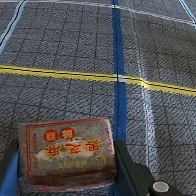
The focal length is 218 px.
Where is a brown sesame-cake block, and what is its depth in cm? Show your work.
Position in the image: (69, 154)
Edges: (19, 159), (115, 151)
Apparent size = √((115 - 19)² + (159 - 151)²) = 96 px
True size ≈ 4.7 cm
Depth = focal length × true size / apparent size = 218 × 4.7 / 96 = 10.7 cm
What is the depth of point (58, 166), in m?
0.099
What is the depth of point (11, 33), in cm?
20.0
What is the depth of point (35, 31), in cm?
20.2
